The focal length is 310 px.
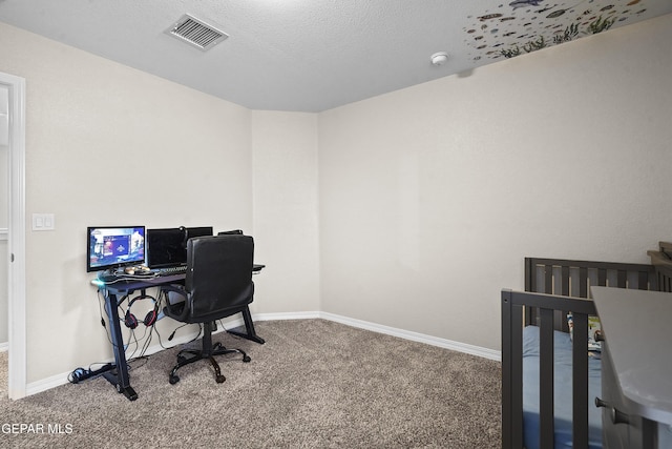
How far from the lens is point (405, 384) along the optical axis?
7.23 feet

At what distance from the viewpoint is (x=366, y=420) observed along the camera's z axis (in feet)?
5.98

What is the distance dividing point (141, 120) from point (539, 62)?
327cm

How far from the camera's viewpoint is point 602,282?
2.14 metres

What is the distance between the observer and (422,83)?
2965mm

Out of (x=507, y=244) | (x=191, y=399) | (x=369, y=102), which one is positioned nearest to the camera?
(x=191, y=399)

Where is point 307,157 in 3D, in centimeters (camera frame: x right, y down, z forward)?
(-34, -80, 373)

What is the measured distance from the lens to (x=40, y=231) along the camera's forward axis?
2.14m

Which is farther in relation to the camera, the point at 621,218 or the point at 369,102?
the point at 369,102

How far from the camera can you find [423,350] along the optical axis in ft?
9.15

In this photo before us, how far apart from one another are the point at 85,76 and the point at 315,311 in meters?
3.05

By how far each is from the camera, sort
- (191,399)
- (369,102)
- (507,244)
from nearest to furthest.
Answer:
(191,399), (507,244), (369,102)

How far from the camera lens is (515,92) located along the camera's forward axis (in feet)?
8.29

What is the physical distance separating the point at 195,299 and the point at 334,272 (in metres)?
1.75

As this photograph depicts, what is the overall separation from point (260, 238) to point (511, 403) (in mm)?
2937

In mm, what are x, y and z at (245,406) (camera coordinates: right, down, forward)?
(-568, 1135, 1956)

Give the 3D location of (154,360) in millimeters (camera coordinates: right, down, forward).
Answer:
(-1517, 1134, 2621)

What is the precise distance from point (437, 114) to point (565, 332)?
2018 mm

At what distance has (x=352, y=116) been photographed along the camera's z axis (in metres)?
3.47

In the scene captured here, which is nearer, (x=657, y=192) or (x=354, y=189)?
(x=657, y=192)

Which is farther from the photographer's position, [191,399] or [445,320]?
[445,320]

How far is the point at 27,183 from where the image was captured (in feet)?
6.84

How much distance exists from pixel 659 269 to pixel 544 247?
64cm
